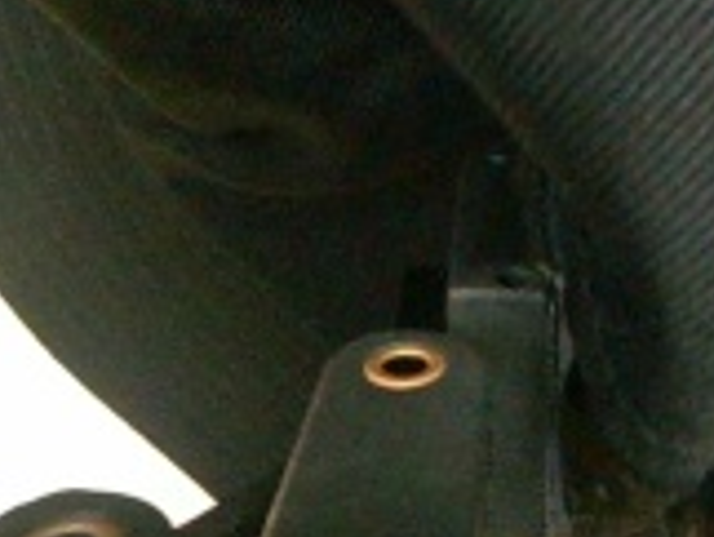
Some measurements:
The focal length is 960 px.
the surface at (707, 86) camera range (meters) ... 0.06
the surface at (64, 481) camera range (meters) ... 0.36
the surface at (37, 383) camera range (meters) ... 0.37
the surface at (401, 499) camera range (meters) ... 0.06
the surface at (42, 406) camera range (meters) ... 0.37
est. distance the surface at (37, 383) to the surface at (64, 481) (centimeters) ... 4
